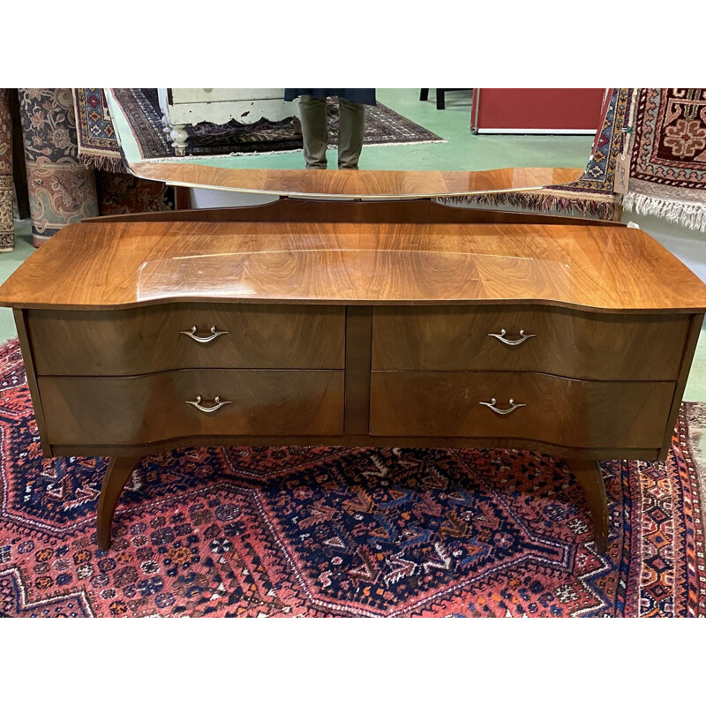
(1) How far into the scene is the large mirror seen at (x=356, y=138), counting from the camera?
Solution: 2.827 metres
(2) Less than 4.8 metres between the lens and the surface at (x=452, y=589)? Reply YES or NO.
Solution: YES
